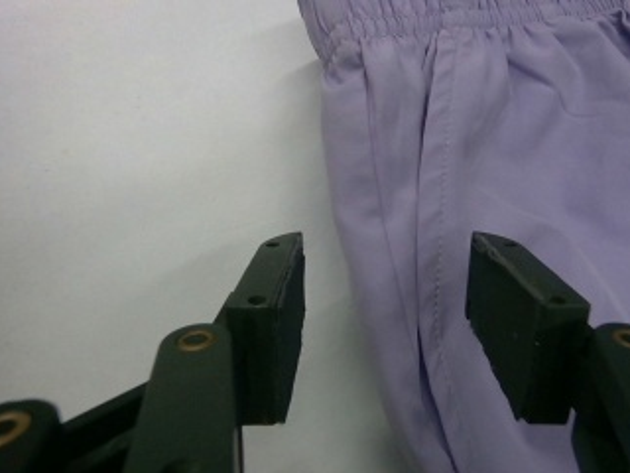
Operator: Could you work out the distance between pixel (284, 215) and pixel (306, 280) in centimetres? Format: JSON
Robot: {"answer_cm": 2.5}
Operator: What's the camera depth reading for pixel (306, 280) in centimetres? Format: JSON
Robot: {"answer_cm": 14.0}
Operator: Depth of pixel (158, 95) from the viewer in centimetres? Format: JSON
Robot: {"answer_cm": 17.5}
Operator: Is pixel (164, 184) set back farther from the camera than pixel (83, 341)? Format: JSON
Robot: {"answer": true}
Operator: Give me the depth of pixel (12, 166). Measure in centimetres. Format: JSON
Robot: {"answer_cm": 16.5}
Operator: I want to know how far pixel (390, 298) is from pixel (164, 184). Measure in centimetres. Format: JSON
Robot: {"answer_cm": 9.9}
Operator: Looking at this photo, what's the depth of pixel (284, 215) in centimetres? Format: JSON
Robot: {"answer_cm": 15.0}
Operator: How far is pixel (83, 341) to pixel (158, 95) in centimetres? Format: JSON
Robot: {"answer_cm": 9.7}
